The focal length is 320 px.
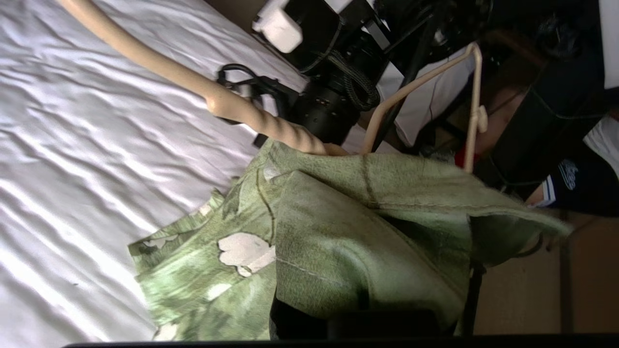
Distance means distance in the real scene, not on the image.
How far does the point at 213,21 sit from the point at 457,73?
861 millimetres

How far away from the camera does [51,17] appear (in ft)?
1.89

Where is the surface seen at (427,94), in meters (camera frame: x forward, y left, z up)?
(1.154, -0.438, 0.316)

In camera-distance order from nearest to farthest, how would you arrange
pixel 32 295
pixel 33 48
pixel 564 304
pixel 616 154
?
1. pixel 32 295
2. pixel 33 48
3. pixel 616 154
4. pixel 564 304

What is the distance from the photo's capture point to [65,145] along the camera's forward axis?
47.2 centimetres

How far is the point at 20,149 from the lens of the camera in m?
0.45

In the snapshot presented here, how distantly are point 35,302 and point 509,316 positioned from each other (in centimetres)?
168.4

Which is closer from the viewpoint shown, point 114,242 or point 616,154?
point 114,242

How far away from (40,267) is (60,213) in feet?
0.23

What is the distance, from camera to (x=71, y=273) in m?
0.39

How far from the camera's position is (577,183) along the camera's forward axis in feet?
3.41

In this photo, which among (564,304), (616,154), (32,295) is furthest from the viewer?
(564,304)

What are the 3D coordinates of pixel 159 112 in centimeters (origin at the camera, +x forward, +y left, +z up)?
(54.7, 26.0, 11.8)

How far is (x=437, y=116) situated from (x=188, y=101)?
101.5cm

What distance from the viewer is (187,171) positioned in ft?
1.69

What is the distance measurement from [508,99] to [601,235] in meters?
0.90

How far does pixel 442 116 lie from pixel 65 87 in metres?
1.23

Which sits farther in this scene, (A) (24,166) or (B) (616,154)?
(B) (616,154)

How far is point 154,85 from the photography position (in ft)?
1.88

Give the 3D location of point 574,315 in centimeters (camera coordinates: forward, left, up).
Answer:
(145.2, -123.7, -63.0)

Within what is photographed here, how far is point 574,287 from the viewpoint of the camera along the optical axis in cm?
150.3

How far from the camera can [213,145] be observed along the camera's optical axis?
0.56 metres

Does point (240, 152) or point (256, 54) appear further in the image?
point (256, 54)
